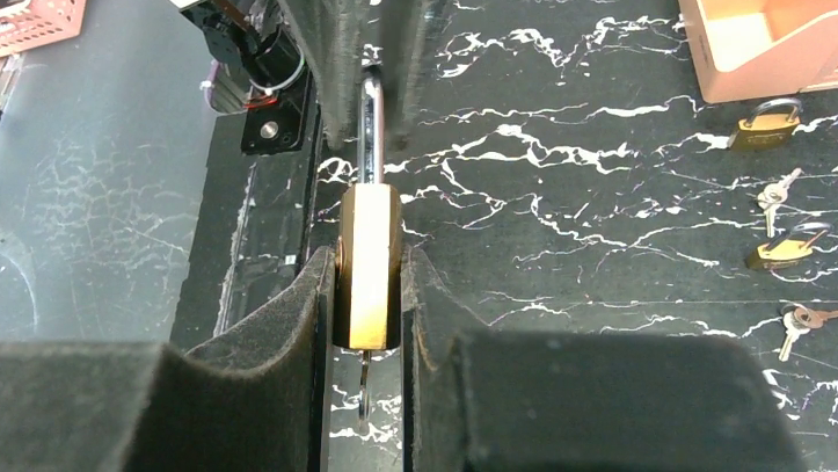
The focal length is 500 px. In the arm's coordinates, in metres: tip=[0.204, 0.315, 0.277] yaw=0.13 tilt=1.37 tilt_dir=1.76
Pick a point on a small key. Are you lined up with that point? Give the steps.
Small key: pixel (795, 329)
Where the gripper would land if lowered vertically: (371, 258)
Offset right in the picture: about 0.202 m
Offset up in the picture: about 0.019 m (as if seen from straight overhead; perspective puts the point's pixel below the landing spot)
Picture right, in the arm's axes = (cos(yaw), sin(yaw)) = (cos(0.13), sin(0.13)) = (0.992, 0.130)
Picture up, in the arm's axes = (-sin(yaw), cos(yaw)) = (-0.130, 0.992)
Move = offset right * picture right + offset up * picture up = 0.202 * (0.992, 0.130) + 0.019 * (-0.130, 0.992) = (0.198, 0.045) m
Target = tip + move = (0.204, 0.315) + (0.198, 0.045) = (0.402, 0.360) m
Length of the move = sqrt(0.198^2 + 0.045^2) = 0.203 m
Lined up (within 0.02 m)? 0.203 >= 0.02, so no
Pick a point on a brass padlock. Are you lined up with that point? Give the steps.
Brass padlock: pixel (368, 251)
Where the gripper would land if lowered vertically: (371, 258)
Offset right in the picture: about 0.007 m
Offset up in the picture: about -0.008 m
Picture right, in the arm's axes = (cos(yaw), sin(yaw)) = (cos(0.13), sin(0.13)) = (0.992, 0.130)
Picture up, in the arm's axes = (-sin(yaw), cos(yaw)) = (-0.130, 0.992)
Move = offset right * picture right + offset up * picture up = 0.007 * (0.992, 0.130) + (-0.008) * (-0.130, 0.992) = (0.008, -0.007) m
Target = tip + move = (0.204, 0.315) + (0.008, -0.007) = (0.212, 0.308) m
Length of the move = sqrt(0.008^2 + (-0.007)^2) = 0.011 m
Lined up (within 0.02 m)? 0.011 < 0.02, so yes
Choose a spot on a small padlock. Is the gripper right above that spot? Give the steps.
Small padlock: pixel (764, 130)
Where the gripper would land if lowered vertically: (371, 258)
Offset right in the picture: about 0.215 m
Offset up in the picture: about 0.151 m
Picture right, in the arm's axes = (cos(yaw), sin(yaw)) = (cos(0.13), sin(0.13)) = (0.992, 0.130)
Picture up, in the arm's axes = (-sin(yaw), cos(yaw)) = (-0.130, 0.992)
Move = offset right * picture right + offset up * picture up = 0.215 * (0.992, 0.130) + 0.151 * (-0.130, 0.992) = (0.194, 0.178) m
Target = tip + move = (0.204, 0.315) + (0.194, 0.178) = (0.398, 0.493) m
Length of the move = sqrt(0.194^2 + 0.178^2) = 0.263 m
Lined up (within 0.02 m)? 0.263 >= 0.02, so no
